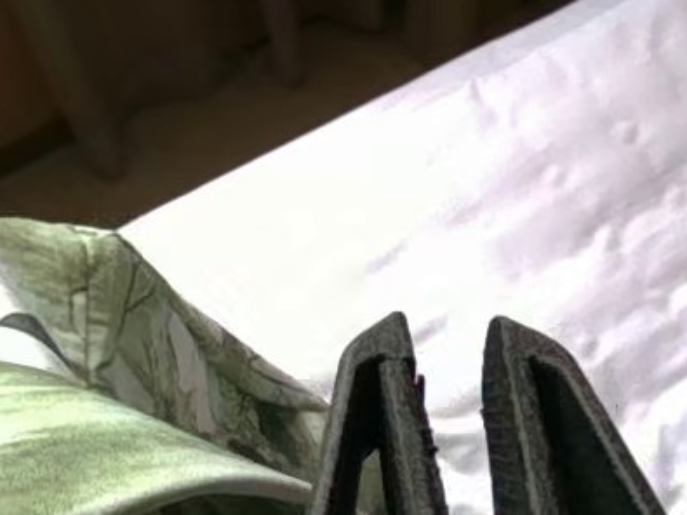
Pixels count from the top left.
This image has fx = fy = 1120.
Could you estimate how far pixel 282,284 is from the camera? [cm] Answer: 82.6
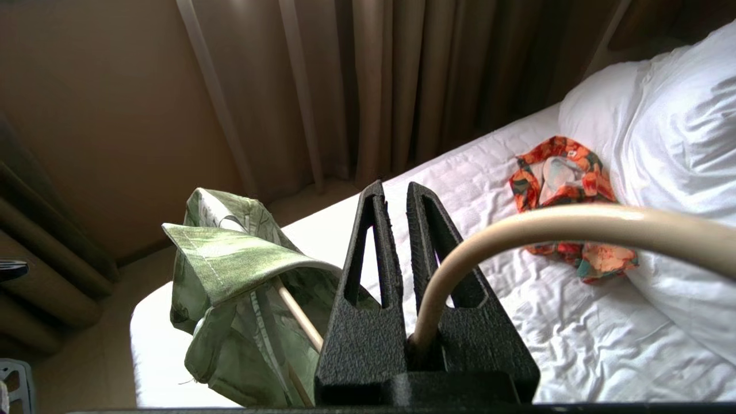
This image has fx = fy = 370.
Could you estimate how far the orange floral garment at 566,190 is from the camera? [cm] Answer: 87.0
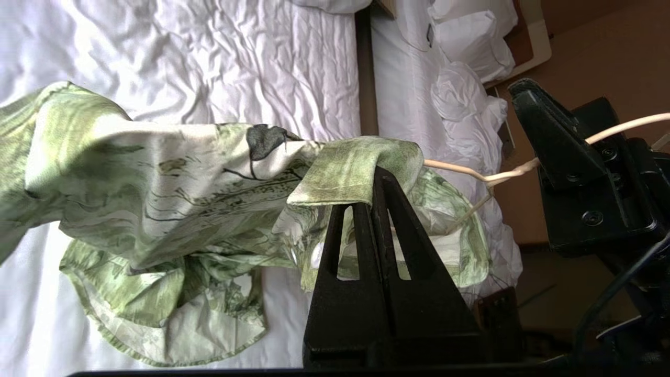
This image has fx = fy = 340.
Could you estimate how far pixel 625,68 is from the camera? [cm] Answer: 228.5
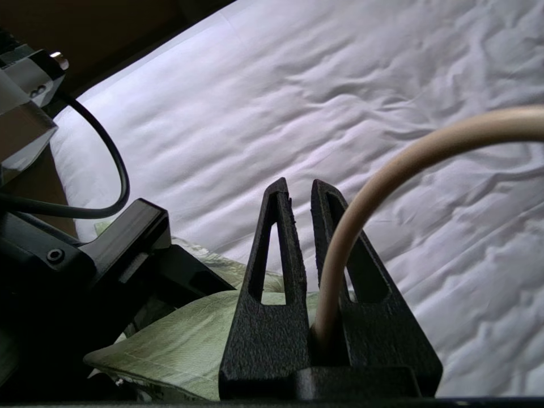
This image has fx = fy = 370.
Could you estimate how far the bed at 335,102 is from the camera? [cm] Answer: 55.6
